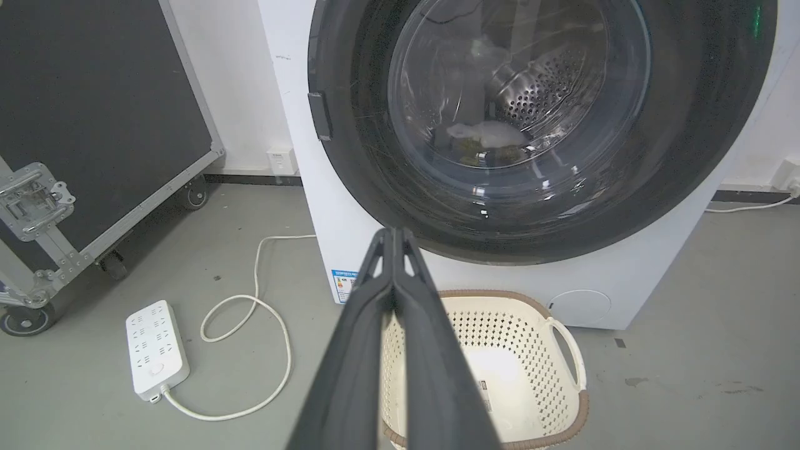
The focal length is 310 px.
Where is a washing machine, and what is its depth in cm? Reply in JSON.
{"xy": [517, 127], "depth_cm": 43.1}
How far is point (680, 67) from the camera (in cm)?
29.8
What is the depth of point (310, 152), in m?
0.465
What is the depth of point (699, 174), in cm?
33.5
